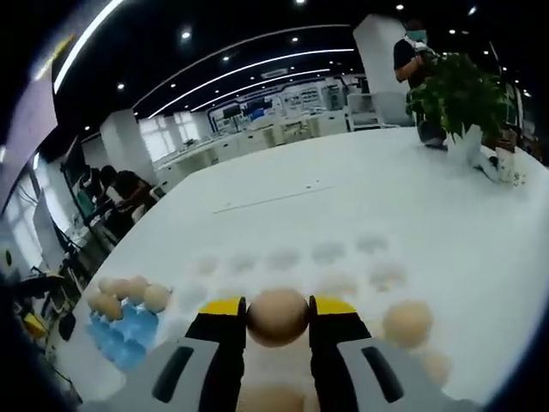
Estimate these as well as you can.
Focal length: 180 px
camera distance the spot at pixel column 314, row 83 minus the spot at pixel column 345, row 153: 4.5 m
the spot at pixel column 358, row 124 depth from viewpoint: 2.2 m
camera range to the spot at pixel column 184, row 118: 5.3 m
